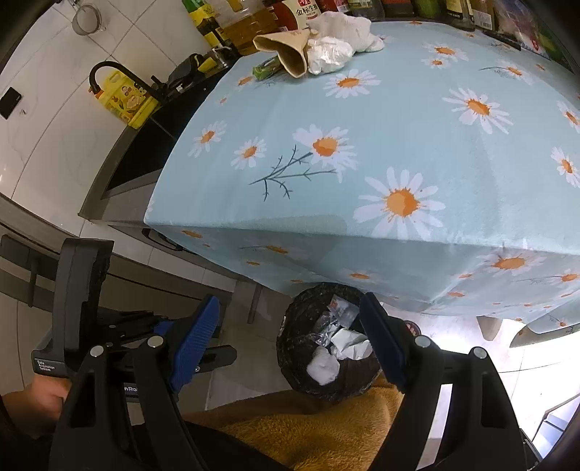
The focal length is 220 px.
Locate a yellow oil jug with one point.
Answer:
(127,101)

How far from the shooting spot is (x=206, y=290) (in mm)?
1014

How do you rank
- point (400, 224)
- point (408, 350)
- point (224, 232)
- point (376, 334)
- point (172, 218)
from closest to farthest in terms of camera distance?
point (408, 350) → point (376, 334) → point (400, 224) → point (224, 232) → point (172, 218)

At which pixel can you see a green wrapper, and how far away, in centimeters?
(268, 69), 23.9 centimeters

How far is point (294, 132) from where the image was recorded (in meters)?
0.18

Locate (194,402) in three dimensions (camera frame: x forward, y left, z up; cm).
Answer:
(91.7, 52.2, -90.7)

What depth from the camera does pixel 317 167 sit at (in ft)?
0.51

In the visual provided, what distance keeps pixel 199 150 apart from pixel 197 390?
4.041ft

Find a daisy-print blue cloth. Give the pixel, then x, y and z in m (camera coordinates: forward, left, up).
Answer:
[398, 108], at (0.144, -0.092, 0.109)

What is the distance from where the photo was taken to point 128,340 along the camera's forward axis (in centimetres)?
15.2

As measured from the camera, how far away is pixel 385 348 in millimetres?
79

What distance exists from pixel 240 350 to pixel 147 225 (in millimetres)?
987

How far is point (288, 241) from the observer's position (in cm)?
17.4

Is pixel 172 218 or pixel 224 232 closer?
pixel 224 232

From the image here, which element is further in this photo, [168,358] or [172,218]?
[172,218]

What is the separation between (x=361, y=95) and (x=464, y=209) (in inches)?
5.47

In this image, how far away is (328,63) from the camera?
0.597 feet

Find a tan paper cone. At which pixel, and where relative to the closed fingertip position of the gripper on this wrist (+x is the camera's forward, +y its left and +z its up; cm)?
[286, 54], offset (5.9, 0.3, 24.9)

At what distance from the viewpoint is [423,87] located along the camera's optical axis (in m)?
0.14

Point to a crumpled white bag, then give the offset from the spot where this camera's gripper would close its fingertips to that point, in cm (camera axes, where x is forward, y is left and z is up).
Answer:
(330, 54), offset (4.4, -4.4, 23.6)

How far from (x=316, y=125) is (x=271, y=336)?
1.01m

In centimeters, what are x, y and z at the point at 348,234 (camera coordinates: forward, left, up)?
(12.9, -3.6, 0.4)

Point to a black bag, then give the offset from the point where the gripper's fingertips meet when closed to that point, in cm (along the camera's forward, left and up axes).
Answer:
[326, 347], offset (36.0, -9.3, -22.4)
